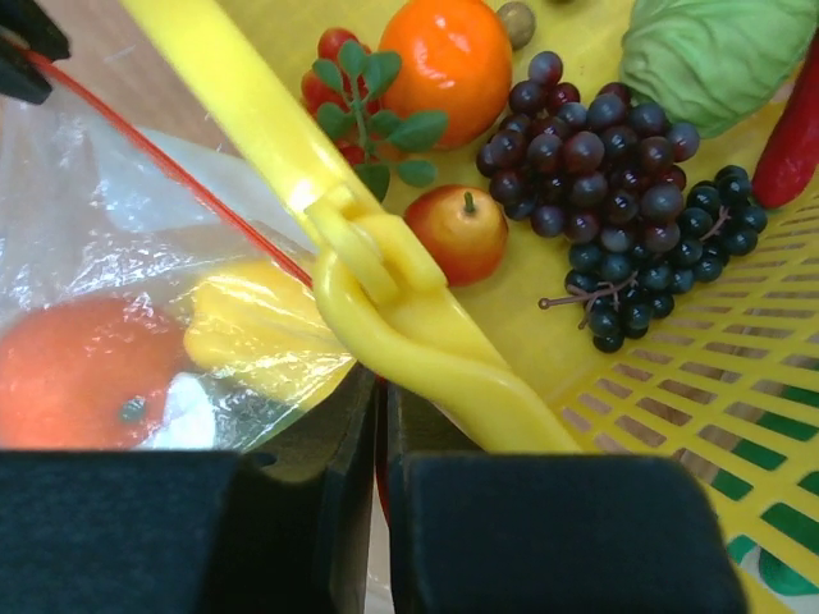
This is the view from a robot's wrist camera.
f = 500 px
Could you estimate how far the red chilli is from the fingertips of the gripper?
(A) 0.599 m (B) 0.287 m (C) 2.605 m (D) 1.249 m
B
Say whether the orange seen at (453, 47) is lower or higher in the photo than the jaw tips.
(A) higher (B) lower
A
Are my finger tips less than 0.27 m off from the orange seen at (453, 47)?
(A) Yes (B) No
A
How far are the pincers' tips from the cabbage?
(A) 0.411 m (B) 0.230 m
B
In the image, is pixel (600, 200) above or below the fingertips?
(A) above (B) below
A
